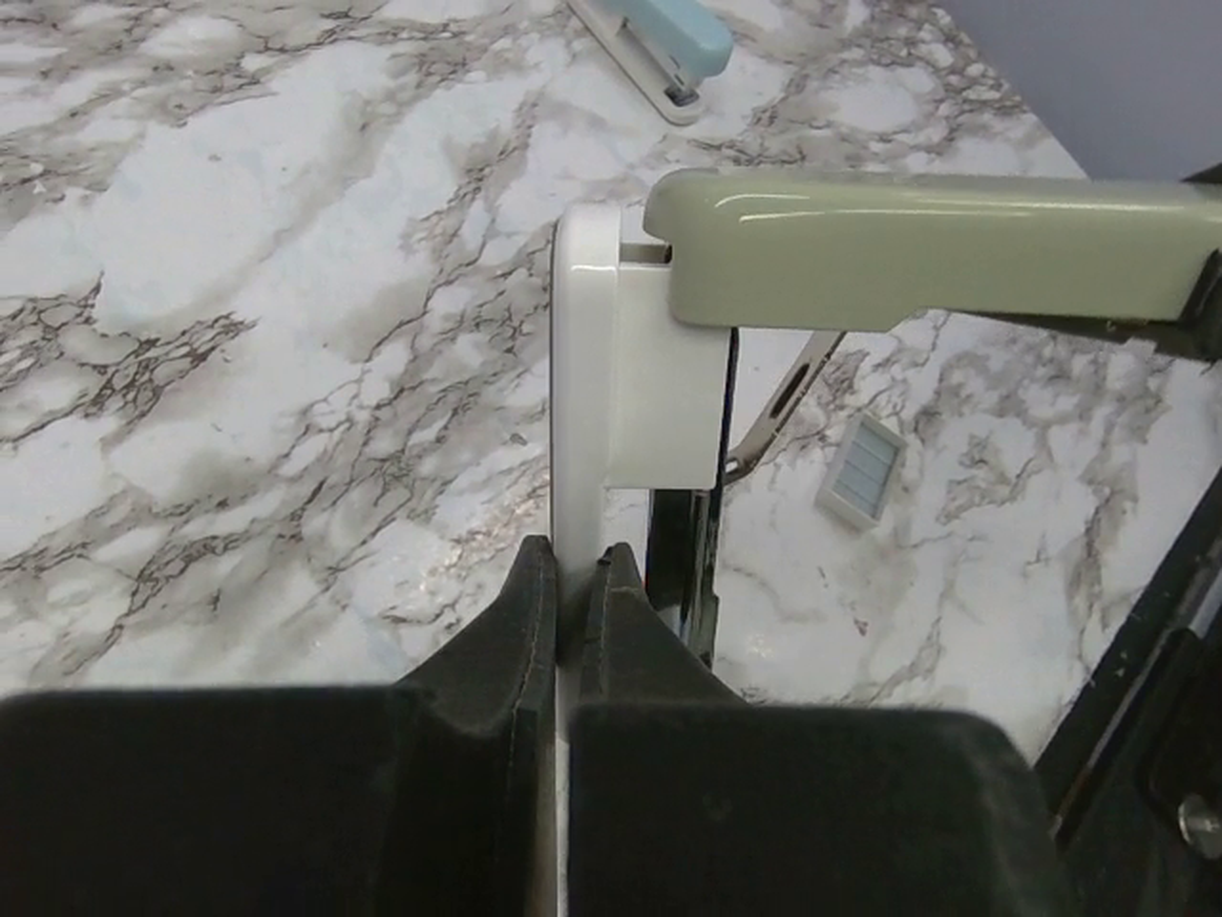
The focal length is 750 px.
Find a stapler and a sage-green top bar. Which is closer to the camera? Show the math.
Stapler: at (669, 42), depth: about 39.2 cm
Sage-green top bar: at (778, 249), depth: about 10.4 cm
Compare the depths: 10.4 < 39.2
Closer: sage-green top bar
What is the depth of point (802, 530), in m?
0.361
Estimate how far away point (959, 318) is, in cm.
45.0
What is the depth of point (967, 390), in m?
0.431
